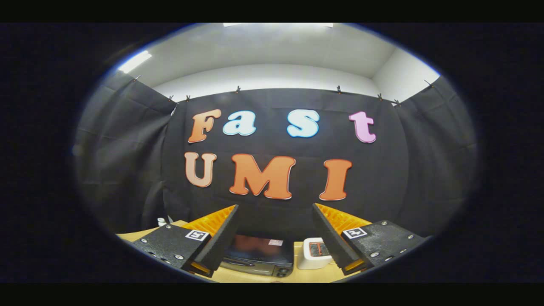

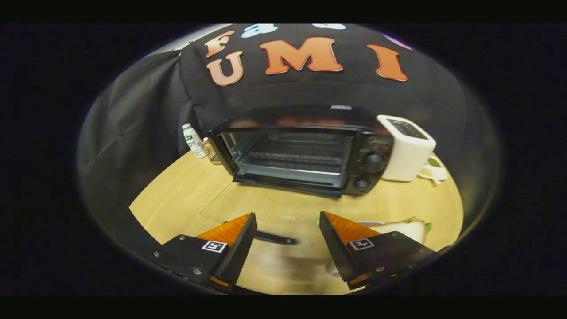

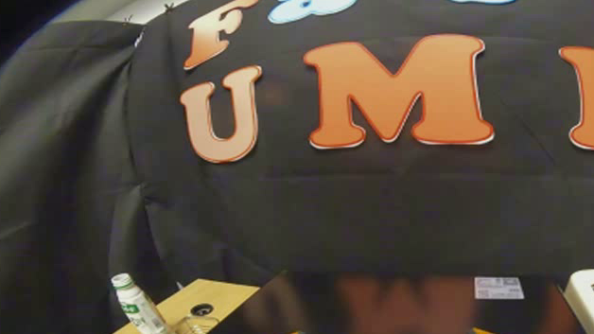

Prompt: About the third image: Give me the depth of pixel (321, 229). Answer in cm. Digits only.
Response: 82.1

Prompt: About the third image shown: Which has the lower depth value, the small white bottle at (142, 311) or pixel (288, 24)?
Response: small white bottle at (142, 311)

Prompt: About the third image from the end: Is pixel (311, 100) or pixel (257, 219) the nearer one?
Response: pixel (257, 219)

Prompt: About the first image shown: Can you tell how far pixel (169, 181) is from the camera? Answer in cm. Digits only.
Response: 95.2

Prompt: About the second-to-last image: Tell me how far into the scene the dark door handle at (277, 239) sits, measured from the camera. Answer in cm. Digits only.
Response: 23.5

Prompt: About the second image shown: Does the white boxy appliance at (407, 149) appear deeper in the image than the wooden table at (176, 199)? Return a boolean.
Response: False

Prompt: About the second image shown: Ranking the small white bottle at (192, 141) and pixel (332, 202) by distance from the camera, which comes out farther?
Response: small white bottle at (192, 141)

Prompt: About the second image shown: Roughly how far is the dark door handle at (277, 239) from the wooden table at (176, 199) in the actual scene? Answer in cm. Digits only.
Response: 42.7

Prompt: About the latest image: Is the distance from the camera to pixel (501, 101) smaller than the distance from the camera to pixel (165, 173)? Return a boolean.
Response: True

